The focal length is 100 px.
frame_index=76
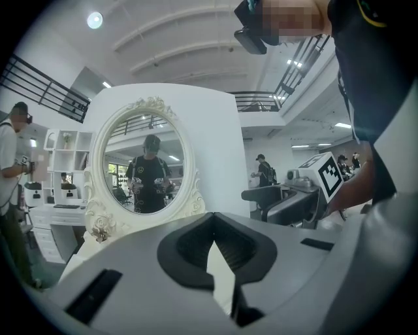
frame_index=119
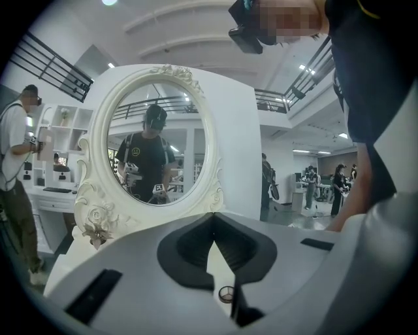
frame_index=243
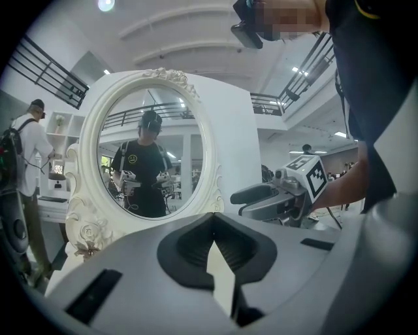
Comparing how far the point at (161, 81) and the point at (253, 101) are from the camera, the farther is the point at (253, 101).
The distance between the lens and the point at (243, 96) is 102.2 cm.
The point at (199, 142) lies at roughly 54.9 cm from the camera.
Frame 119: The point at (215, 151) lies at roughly 56.3 cm from the camera.
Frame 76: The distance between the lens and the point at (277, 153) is 392.2 cm.
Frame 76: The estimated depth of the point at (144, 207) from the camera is 48.9 cm.
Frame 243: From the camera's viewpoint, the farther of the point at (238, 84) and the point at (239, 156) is the point at (238, 84).
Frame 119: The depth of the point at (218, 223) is 9.4 cm.
